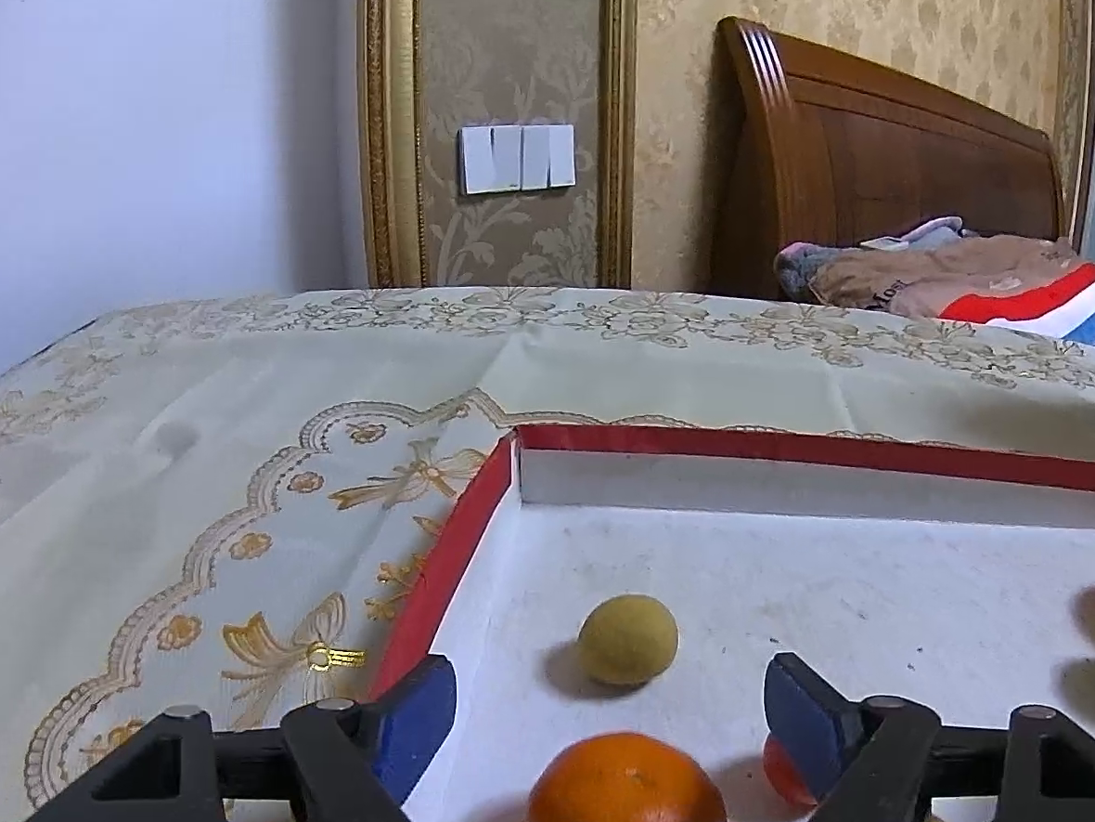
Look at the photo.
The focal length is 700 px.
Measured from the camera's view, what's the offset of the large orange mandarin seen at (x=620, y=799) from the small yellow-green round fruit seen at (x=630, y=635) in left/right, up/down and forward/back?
left: 0.4 centimetres / down: 2.2 centimetres / back: 6.3 centimetres
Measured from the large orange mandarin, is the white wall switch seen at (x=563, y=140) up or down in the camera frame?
up
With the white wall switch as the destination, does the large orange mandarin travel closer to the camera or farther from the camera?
farther
